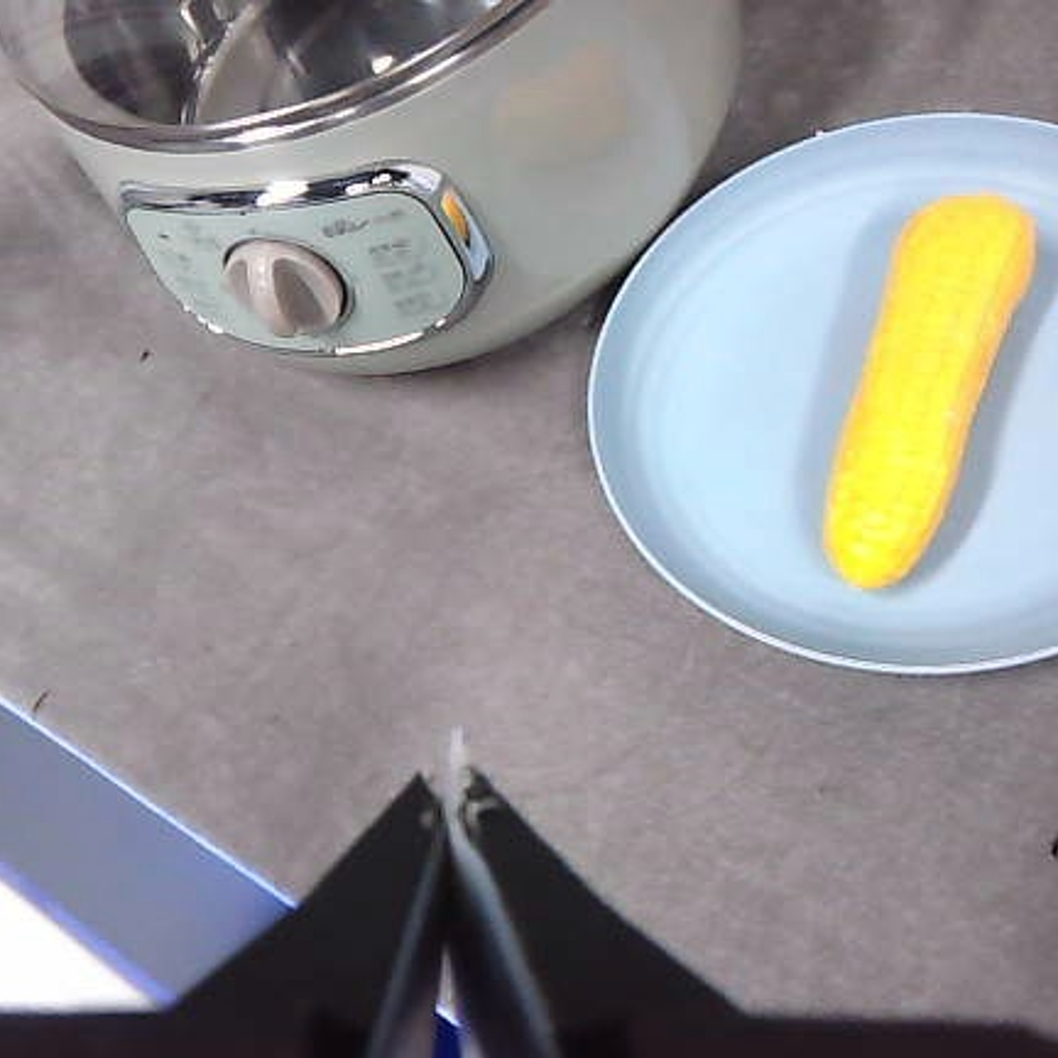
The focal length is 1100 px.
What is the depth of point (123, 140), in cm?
33.8
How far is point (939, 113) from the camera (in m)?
0.411
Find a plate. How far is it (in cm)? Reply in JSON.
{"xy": [738, 329], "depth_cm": 39.2}
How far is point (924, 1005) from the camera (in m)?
0.297
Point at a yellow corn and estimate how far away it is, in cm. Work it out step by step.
Position in the image: (961, 268)
Opposite edges: (847, 579), (987, 194)
Span in the image = √((987 - 847)² + (579 - 194)²) = 410 px
Physical span ≈ 13.1 cm
Depth = focal length × physical span / span in the image = 1100 × 13.1 / 410 = 35.1 cm
